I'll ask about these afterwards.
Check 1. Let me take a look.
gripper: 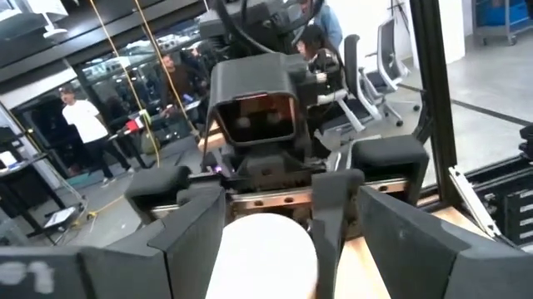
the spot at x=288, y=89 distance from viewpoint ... 5.6in
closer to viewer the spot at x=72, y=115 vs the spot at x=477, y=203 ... The spot at x=477, y=203
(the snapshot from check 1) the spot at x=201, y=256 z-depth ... 3.2in
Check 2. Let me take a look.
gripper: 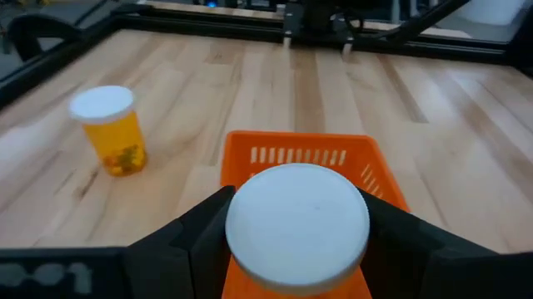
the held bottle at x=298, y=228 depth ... 3.2in
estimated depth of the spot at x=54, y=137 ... 10.4in
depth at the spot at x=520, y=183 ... 10.3in
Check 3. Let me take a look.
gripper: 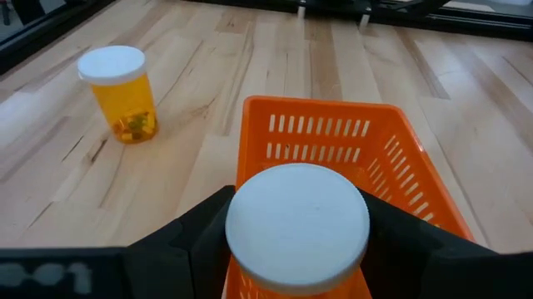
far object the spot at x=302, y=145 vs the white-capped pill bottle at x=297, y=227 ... The spot at x=302, y=145
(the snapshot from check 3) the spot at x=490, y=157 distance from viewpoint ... 9.8in
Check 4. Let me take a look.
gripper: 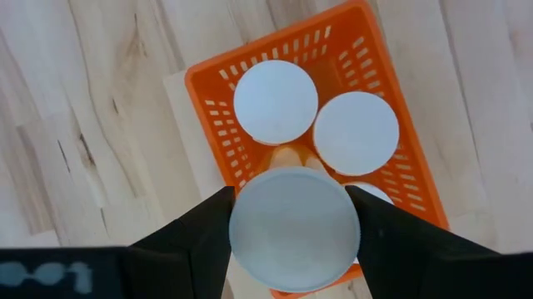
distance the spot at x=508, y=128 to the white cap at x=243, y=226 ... 9.1in
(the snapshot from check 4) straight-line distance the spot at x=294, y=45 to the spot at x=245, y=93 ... 2.0in
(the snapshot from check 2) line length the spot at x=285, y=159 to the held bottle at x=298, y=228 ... 5.2in
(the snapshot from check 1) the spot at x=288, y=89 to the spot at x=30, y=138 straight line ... 204.9in
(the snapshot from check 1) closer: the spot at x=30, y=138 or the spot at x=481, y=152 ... The spot at x=481, y=152
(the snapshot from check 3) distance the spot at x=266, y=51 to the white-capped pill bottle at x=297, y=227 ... 12.6in
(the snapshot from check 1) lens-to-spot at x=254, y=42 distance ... 7.7in
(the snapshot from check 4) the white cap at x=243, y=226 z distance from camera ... 3.4in
